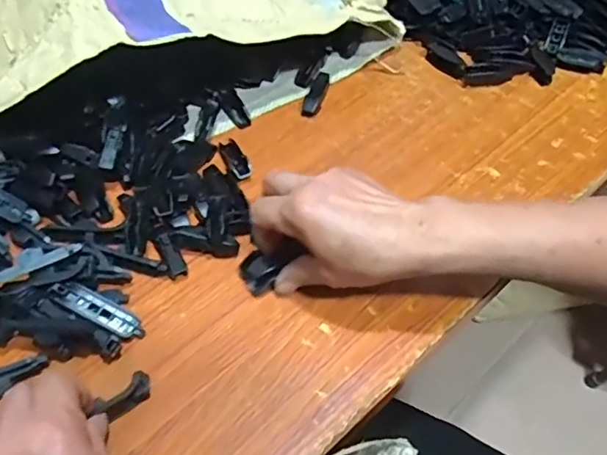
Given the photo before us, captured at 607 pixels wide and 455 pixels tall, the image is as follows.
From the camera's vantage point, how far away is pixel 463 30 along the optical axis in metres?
0.573

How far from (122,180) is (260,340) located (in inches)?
7.85

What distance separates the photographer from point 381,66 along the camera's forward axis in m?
0.570

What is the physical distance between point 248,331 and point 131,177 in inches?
7.14

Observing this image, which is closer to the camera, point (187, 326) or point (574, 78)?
point (187, 326)

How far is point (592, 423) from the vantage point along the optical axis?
93.8 cm

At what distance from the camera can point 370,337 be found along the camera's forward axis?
1.302 ft

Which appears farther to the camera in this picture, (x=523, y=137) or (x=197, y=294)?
(x=523, y=137)

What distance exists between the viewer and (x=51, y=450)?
274 mm

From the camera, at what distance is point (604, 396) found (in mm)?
936

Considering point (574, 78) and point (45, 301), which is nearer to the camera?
point (45, 301)

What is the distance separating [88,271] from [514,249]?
30.1 centimetres

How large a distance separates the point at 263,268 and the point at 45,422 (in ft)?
0.616

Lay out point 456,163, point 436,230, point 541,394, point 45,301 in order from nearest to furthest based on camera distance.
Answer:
point 436,230 → point 45,301 → point 456,163 → point 541,394

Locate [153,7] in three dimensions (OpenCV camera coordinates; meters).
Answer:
(-0.127, -0.187, 0.460)

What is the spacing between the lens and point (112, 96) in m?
0.492

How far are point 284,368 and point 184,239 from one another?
132 millimetres

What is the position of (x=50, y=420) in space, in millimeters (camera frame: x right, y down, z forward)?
(-131, 100, 281)

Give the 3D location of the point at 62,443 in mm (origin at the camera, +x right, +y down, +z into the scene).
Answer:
(-124, 111, 279)

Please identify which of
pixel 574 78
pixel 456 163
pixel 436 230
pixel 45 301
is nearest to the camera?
pixel 436 230

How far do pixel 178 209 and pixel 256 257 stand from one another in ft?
0.264

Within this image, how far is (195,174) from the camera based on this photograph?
485 millimetres

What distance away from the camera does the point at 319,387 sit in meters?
0.379
